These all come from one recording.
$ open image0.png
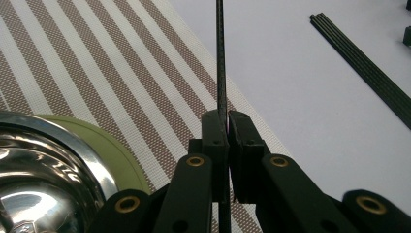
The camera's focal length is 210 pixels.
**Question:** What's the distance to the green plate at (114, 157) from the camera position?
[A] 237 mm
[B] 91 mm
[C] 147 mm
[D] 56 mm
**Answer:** C

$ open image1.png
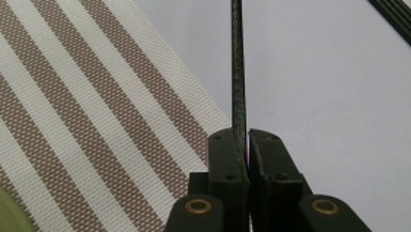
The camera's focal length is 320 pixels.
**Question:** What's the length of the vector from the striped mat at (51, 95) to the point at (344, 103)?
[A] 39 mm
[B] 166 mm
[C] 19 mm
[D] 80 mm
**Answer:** B

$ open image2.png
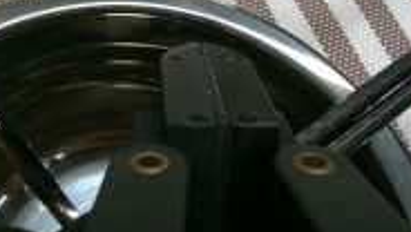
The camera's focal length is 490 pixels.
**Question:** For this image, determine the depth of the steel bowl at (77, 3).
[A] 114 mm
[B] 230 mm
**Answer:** A

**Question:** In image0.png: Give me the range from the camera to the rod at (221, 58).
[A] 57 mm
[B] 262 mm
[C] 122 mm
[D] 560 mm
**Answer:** C

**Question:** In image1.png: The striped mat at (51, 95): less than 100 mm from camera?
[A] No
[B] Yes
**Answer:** A

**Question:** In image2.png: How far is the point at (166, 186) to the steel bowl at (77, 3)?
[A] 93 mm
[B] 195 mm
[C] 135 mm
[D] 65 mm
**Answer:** D

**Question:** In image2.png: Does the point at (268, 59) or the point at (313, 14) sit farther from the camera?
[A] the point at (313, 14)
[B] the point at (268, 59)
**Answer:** A

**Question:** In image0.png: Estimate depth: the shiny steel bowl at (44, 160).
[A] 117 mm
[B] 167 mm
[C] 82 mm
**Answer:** A

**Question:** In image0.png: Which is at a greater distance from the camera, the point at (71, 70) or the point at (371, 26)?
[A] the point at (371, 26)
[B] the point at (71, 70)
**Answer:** A

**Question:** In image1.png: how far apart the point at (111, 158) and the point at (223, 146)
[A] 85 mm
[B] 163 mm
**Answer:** A

